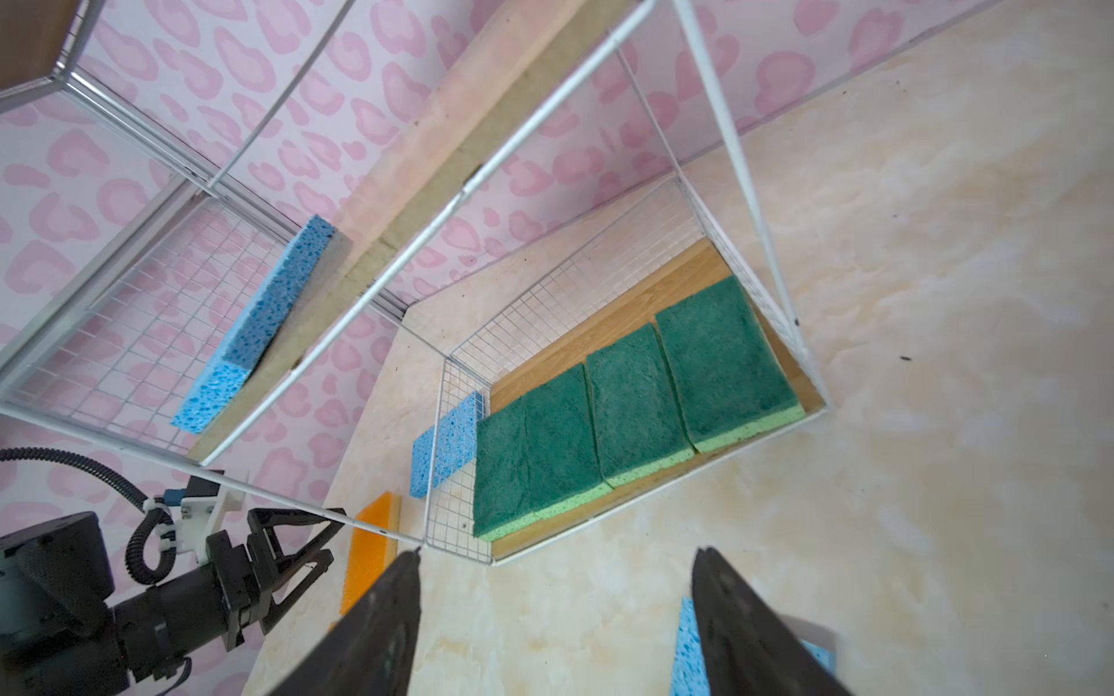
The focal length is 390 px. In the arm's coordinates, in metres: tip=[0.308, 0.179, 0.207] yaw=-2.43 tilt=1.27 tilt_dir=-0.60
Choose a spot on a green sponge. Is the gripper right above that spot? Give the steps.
Green sponge: pixel (737, 397)
Going straight down, the gripper lands at: (781, 645)
Gap right in the image ≈ 0.026 m (as if seen from straight overhead; perspective puts the point's pixel left of the landing spot)
Gap up in the image ≈ 0.121 m
Image right, in the arm's axes = (cos(yaw), sin(yaw)) = (cos(-2.43), sin(-2.43)) = (-0.757, -0.653)
Image up, in the arm's axes = (-sin(yaw), cos(yaw)) = (0.653, -0.757)
Move = gap right × image right + gap up × image up = 0.026 × (-0.757, -0.653) + 0.121 × (0.653, -0.757) = (0.059, -0.109) m
New position = tip + move = (0.308, 0.179) + (0.059, -0.109) = (0.367, 0.070) m
Length of the move = √(0.059² + (-0.109)²) = 0.124 m
Lined up (within 0.02 m)? 0.124 ≥ 0.02, so no
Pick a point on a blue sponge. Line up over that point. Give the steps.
Blue sponge: pixel (230, 366)
Going straight down, the gripper lands at: (781, 645)
Gap right in the image ≈ -0.136 m
Gap up in the image ≈ 0.088 m
Image right, in the arm's axes = (cos(yaw), sin(yaw)) = (cos(-2.43), sin(-2.43)) = (-0.757, -0.653)
Image up, in the arm's axes = (-sin(yaw), cos(yaw)) = (0.653, -0.757)
Move = gap right × image right + gap up × image up = -0.136 × (-0.757, -0.653) + 0.088 × (0.653, -0.757) = (0.160, 0.022) m
New position = tip + move = (0.308, 0.179) + (0.160, 0.022) = (0.468, 0.201) m
Length of the move = √(0.160² + 0.022²) = 0.162 m
Lined up before the move (within 0.02 m)? 0.162 ≥ 0.02, so no
